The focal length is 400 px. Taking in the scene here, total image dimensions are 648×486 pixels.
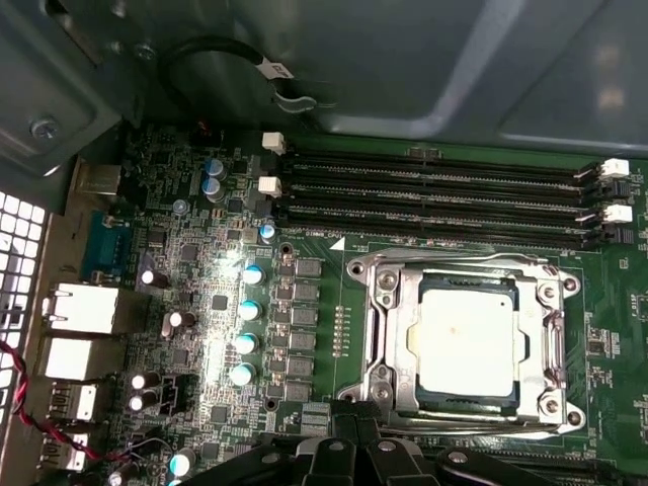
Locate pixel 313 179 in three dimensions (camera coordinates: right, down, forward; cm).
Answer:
(-0.5, -3.1, 18.1)

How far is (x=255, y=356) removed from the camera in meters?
0.17

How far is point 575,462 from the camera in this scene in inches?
6.29

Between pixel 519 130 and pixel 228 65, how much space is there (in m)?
0.13

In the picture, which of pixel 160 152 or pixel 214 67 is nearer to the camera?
pixel 214 67

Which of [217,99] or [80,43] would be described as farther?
[217,99]

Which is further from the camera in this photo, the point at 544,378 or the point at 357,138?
the point at 357,138

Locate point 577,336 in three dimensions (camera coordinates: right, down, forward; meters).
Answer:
(0.110, 0.038, 0.172)

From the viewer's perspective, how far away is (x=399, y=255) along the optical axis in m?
0.18

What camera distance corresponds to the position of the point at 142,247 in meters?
0.18

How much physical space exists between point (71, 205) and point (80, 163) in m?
0.02

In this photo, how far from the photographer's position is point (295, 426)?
0.17m

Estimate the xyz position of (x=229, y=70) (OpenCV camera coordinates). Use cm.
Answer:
(-3.6, -6.7, 14.9)

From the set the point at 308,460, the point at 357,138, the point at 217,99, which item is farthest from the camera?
the point at 357,138

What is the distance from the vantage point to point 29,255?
0.14 metres

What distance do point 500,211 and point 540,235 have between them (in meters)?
0.02

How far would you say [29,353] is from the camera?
0.14m

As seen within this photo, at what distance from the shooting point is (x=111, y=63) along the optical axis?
12.8 centimetres

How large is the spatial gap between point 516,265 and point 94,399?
0.18m

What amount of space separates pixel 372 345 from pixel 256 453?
0.08 metres

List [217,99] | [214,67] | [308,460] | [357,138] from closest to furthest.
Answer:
[308,460]
[214,67]
[217,99]
[357,138]

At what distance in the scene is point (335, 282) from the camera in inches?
6.93

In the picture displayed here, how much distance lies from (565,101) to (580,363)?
10.9 centimetres
